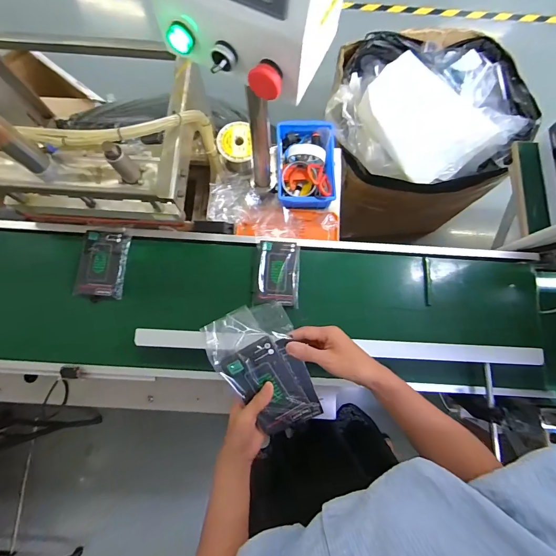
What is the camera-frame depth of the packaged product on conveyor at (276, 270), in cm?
67.1
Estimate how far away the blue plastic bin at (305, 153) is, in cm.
78.2
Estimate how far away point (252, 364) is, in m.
0.440
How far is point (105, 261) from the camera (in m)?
0.654
